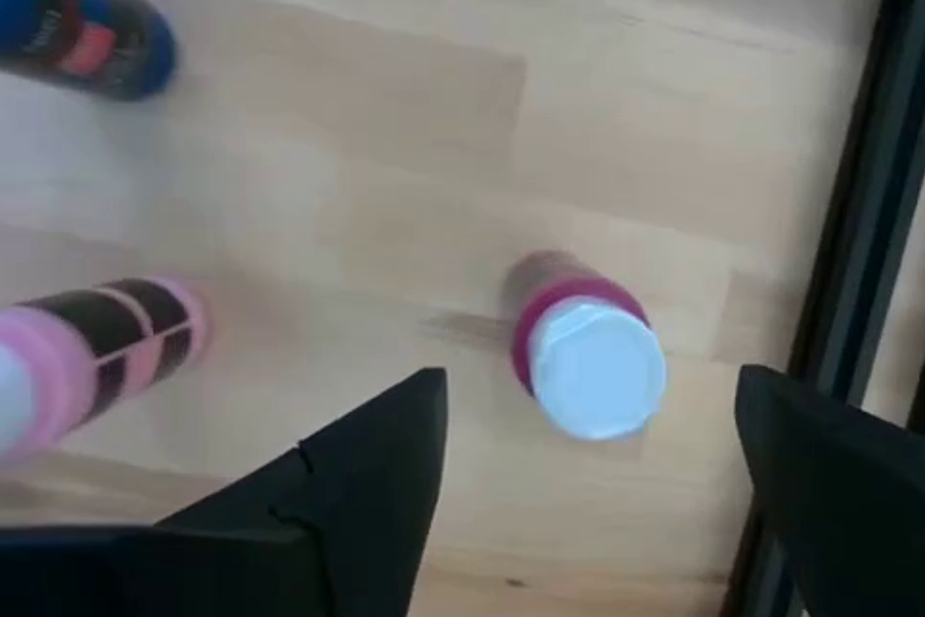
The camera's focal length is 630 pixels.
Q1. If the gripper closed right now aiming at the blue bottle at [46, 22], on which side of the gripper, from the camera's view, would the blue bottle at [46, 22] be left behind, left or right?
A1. Left

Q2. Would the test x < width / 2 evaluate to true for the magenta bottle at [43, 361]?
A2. Yes

